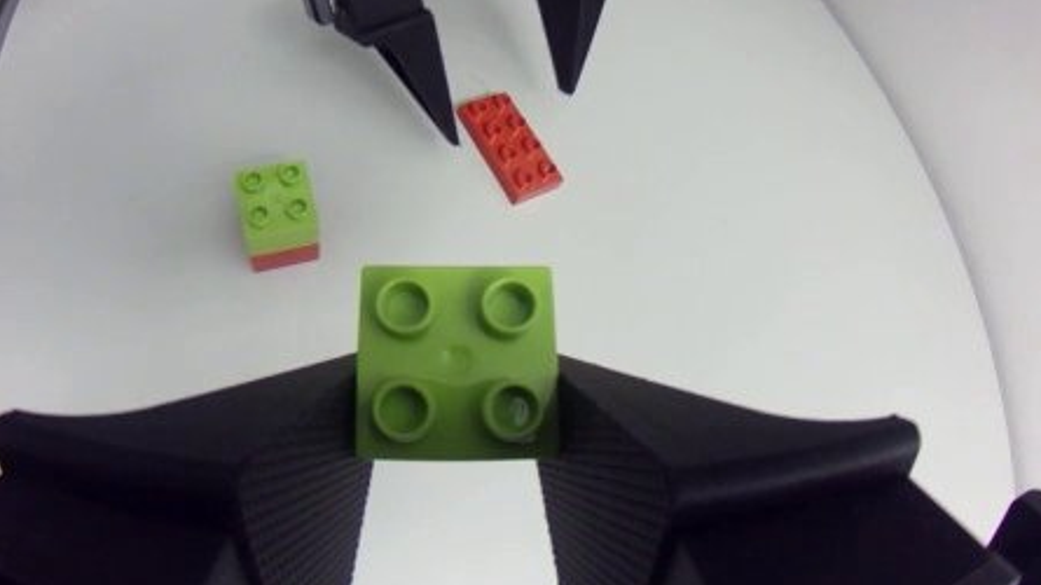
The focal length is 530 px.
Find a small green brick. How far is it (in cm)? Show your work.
Location: (274, 190)
Edge pixels: (268, 167), (286, 250)
Size in the image = √((286 - 268)² + (250 - 167)²) = 85 px
True size ≈ 3.5 cm
Distance = focal length × true size / size in the image = 530 × 3.5 / 85 = 21.8 cm
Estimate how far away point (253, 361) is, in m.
0.212
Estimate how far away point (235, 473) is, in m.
0.039
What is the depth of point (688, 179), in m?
0.324
